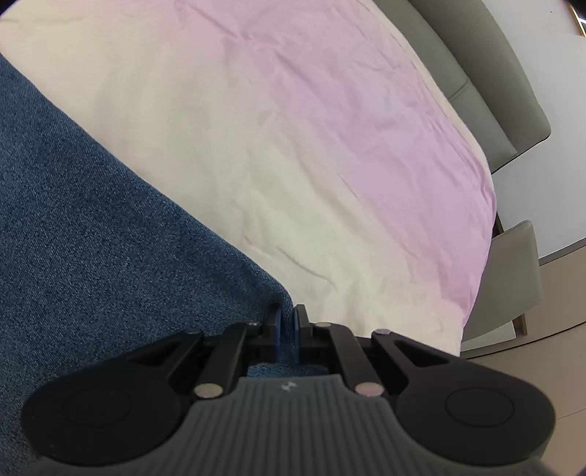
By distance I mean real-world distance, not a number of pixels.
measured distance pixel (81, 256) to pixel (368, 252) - 0.255 meters
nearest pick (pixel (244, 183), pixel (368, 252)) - Pixel (244, 183)
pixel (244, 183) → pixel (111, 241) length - 0.114 meters
